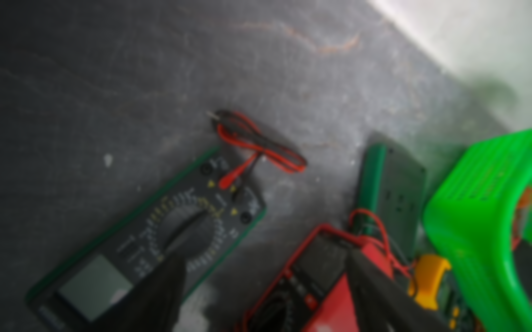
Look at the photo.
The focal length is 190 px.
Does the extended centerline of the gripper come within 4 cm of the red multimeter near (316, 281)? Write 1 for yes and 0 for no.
0

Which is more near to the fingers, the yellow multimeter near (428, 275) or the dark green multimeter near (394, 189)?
the dark green multimeter

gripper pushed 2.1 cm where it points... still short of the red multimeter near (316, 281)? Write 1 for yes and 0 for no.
1

